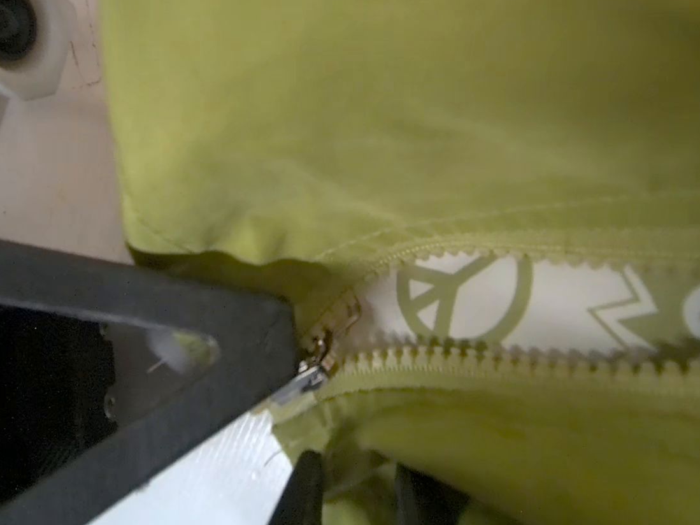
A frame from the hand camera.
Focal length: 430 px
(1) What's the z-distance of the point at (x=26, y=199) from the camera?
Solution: Approx. 16.7 cm.
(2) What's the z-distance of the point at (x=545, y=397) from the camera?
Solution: Approx. 8.9 cm.
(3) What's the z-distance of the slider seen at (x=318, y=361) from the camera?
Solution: Approx. 10.9 cm.
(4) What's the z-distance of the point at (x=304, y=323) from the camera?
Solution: Approx. 10.9 cm.
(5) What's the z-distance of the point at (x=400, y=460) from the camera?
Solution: Approx. 9.1 cm.
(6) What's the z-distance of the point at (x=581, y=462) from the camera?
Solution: Approx. 8.4 cm.
